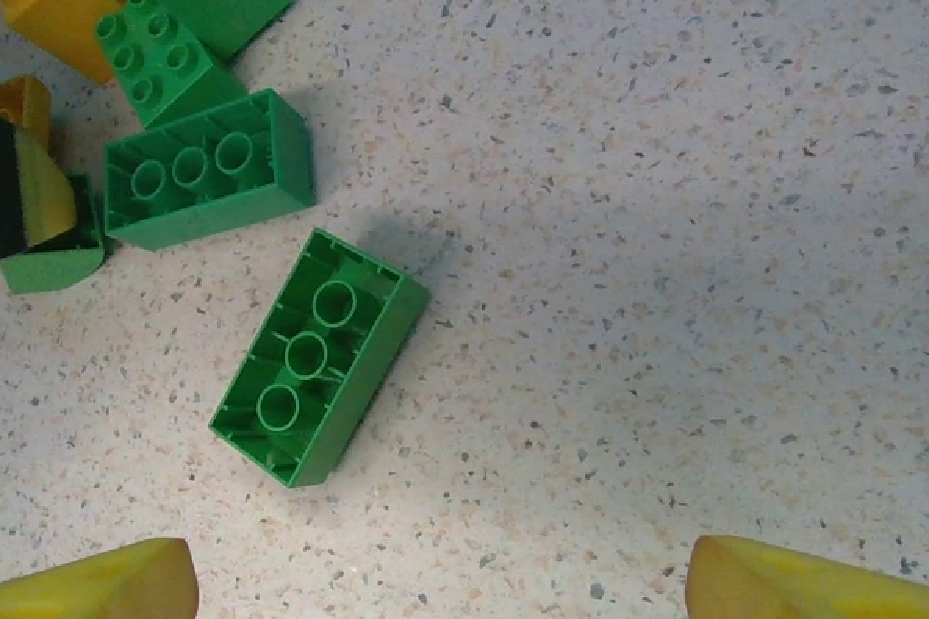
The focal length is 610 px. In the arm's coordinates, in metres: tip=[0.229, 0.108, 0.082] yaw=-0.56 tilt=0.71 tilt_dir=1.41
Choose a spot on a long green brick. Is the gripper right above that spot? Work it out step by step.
Long green brick: at (319, 355)
Where the gripper would land: (526, 522)
Offset right in the image: about -0.053 m
Offset up in the image: about 0.046 m
Image right, in the arm's axes = (cos(yaw), sin(yaw)) = (cos(-0.56), sin(-0.56)) = (0.847, -0.531)
Image up, in the arm's axes = (-sin(yaw), cos(yaw)) = (0.531, 0.847)
Move = offset right * image right + offset up * image up = -0.053 * (0.847, -0.531) + 0.046 * (0.531, 0.847) = (-0.020, 0.067) m
Goal = tip + move = (0.229, 0.108) + (-0.020, 0.067) = (0.209, 0.175) m
Length of the move = sqrt((-0.020)^2 + 0.067^2) = 0.070 m
Lined up (within 0.02 m)? 0.070 >= 0.02, so no
